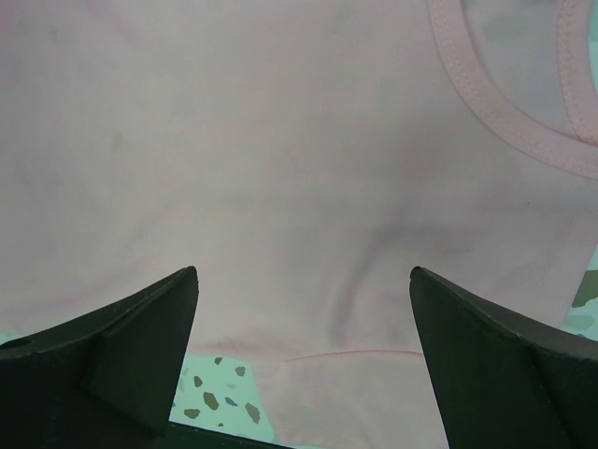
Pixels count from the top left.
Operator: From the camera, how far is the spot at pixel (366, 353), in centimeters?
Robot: 25.0
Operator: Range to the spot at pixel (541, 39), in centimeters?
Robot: 16.5
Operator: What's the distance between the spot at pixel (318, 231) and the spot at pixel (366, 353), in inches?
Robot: 3.6
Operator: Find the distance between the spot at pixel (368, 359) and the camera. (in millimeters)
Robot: 251
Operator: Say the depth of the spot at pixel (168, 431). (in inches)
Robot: 13.7
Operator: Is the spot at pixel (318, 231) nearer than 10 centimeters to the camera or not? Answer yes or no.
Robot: no
